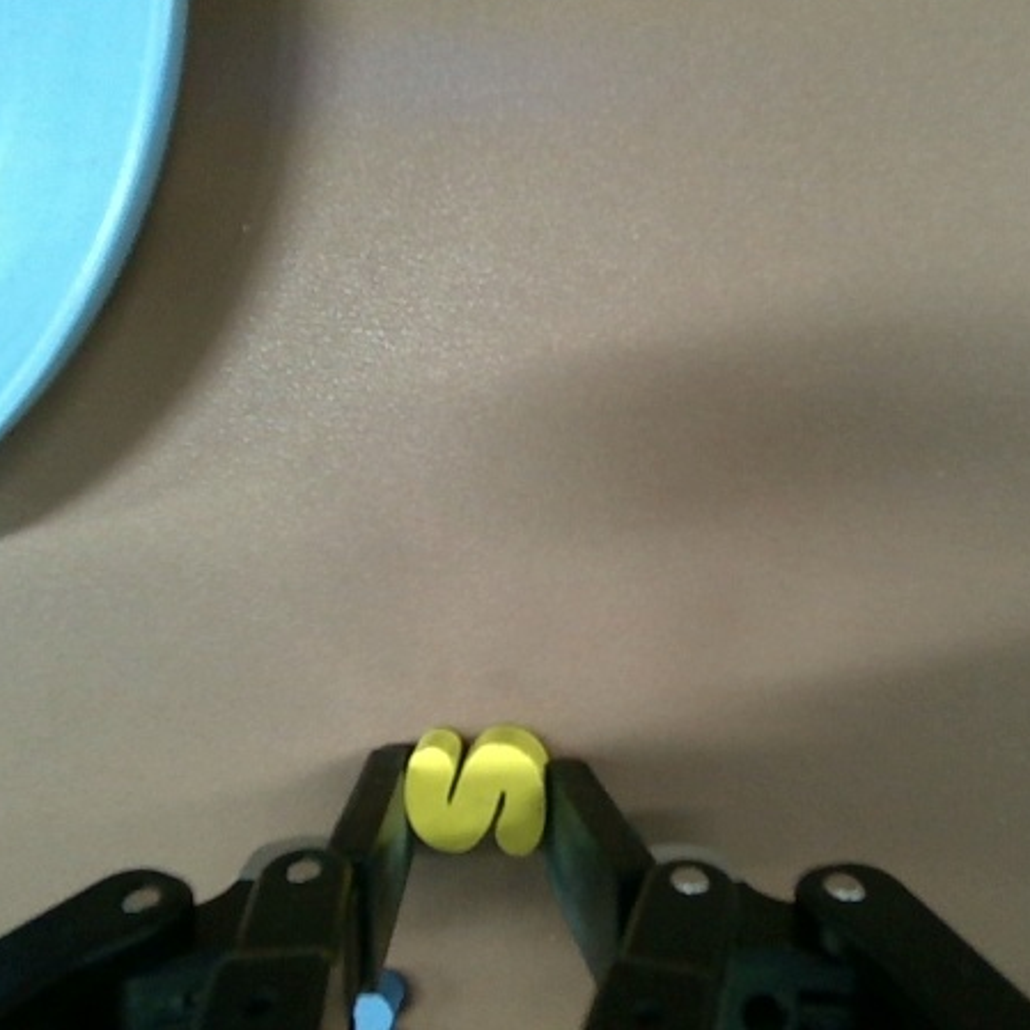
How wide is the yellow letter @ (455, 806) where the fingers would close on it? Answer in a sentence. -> From the image, the width of the yellow letter @ (455, 806) is estimated at 23 mm.
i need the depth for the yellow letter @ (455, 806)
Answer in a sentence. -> The distance from the camera to the yellow letter @ (455, 806) is 145 mm.
